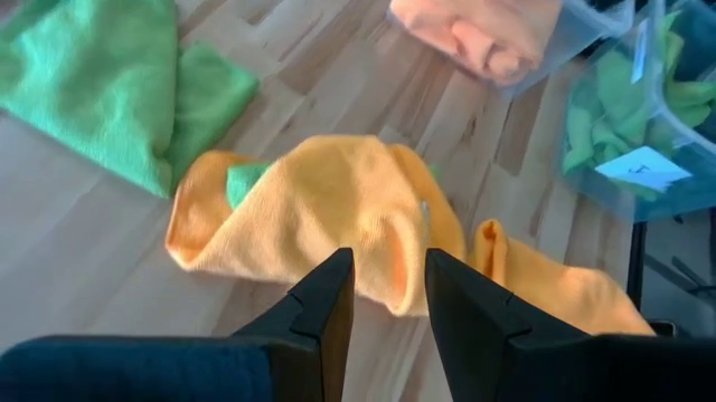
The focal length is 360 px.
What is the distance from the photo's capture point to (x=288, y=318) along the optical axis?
64 millimetres

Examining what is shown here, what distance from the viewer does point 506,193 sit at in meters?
0.434

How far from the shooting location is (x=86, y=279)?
10.59 inches

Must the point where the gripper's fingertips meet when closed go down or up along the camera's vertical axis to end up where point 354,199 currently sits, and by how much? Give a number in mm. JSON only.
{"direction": "up", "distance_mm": 23}

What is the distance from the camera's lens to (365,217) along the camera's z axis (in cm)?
30.1

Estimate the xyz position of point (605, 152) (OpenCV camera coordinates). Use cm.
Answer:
(28.1, -5.9, 41.1)

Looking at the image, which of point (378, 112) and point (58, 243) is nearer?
point (58, 243)

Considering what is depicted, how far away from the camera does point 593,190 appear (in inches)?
18.19

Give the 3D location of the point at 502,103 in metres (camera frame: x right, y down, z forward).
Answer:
(0.193, -0.137, 0.488)

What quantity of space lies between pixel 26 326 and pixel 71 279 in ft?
0.123

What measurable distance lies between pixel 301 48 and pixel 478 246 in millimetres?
293

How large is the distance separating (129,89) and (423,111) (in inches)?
11.90

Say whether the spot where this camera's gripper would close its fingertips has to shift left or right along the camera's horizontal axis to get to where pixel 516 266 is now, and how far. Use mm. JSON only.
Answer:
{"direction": "right", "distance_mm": 155}

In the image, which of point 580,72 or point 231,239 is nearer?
point 231,239

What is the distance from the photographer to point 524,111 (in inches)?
19.57

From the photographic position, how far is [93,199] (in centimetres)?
28.9

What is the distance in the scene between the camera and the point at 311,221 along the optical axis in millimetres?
283

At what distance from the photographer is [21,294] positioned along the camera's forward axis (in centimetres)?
25.4

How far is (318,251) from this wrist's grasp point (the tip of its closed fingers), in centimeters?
18.2

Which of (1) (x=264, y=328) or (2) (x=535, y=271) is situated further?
(2) (x=535, y=271)

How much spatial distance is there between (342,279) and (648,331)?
437 mm

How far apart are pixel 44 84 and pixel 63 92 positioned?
0.055ft

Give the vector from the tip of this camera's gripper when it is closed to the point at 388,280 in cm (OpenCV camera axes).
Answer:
(1.3, 4.3, 18.4)

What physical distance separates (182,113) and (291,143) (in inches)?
3.98

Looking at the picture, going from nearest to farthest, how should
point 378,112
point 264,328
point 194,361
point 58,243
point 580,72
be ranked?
point 194,361 < point 264,328 < point 58,243 < point 378,112 < point 580,72

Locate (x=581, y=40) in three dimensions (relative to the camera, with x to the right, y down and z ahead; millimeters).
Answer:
(237, -176, 385)

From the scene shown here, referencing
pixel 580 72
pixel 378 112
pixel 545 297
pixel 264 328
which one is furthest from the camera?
pixel 580 72
